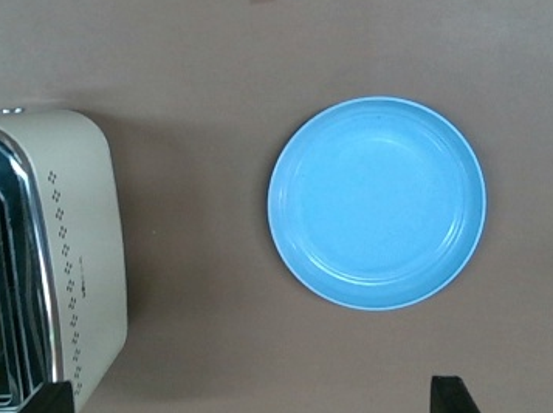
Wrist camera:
Confirm or deny: the blue plate is wider than 400mm. Yes or no?
no
Distance of the blue plate from the lens? Tell me briefly.
Approximately 560mm.
